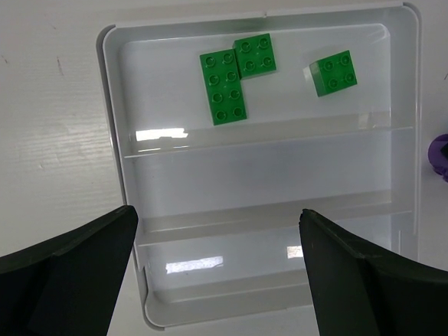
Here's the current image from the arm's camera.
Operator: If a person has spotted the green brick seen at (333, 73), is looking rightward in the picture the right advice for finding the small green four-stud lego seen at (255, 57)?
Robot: no
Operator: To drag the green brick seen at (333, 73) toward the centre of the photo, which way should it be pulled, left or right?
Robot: left
